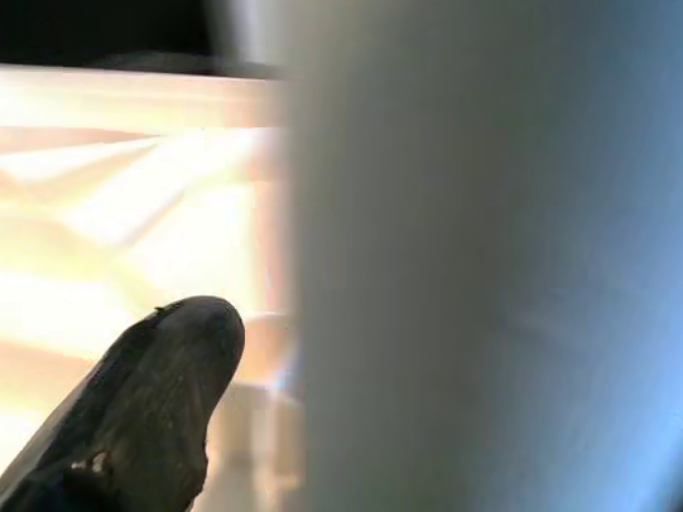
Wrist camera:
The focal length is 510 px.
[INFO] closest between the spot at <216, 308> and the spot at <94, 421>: the spot at <94, 421>
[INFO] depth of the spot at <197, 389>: 3 inches
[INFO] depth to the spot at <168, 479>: 3 inches
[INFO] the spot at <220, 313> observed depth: 4 inches
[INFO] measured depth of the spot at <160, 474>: 3 inches
